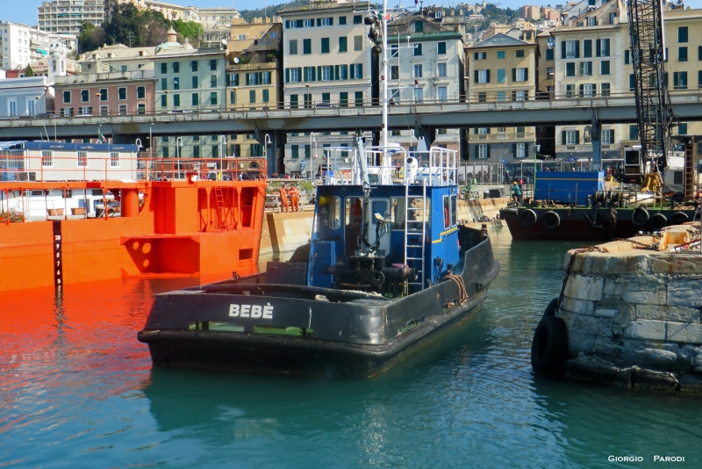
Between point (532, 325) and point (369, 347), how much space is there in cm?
611

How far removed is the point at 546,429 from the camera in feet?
31.1

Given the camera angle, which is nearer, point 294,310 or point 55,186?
point 294,310

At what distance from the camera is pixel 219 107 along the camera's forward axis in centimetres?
7575

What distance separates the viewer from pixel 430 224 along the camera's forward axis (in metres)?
13.5

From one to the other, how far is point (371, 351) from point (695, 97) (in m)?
42.8

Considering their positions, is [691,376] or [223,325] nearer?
[691,376]

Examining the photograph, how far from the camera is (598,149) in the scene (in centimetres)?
4912

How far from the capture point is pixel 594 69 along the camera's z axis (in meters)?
68.5

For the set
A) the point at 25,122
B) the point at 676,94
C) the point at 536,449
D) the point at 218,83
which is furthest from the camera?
the point at 218,83

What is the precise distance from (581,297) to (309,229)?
22.0 m

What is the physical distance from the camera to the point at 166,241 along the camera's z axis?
2414 cm

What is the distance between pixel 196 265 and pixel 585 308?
15.4 m

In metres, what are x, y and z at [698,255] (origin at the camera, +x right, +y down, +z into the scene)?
(4.25, 0.25, 9.61)

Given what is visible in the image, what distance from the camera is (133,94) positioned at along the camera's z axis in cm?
7788

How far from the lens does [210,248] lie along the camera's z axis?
24.2 metres

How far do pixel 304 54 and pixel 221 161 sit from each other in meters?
46.6

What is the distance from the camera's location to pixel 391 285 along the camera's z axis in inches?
522

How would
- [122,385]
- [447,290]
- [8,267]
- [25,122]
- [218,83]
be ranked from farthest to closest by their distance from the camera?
1. [218,83]
2. [25,122]
3. [8,267]
4. [447,290]
5. [122,385]

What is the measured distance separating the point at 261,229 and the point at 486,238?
1224cm

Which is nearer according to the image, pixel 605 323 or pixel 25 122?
pixel 605 323

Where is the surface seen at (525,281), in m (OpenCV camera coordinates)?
(4.90, 1.32, 22.14)

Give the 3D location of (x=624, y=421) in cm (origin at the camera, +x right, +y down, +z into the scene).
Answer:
(330, 225, 952)
